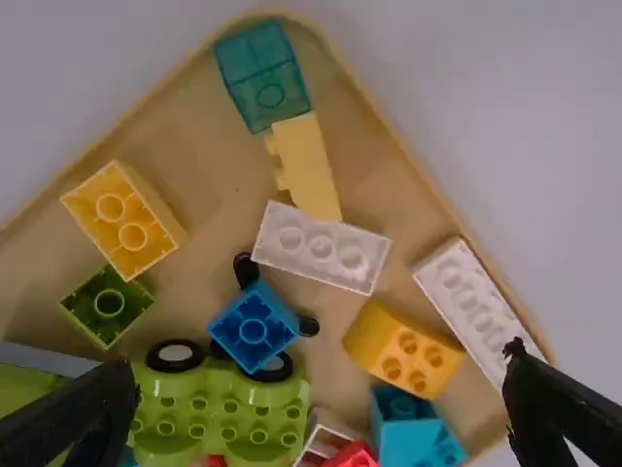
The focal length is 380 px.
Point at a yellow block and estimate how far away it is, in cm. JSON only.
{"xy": [127, 219], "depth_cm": 17.7}
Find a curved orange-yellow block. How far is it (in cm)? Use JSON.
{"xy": [403, 348], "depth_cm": 19.9}
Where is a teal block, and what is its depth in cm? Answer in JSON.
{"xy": [263, 73], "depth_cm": 16.2}
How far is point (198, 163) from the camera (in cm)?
19.4
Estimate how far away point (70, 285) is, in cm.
20.4
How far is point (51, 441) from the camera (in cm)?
6.6
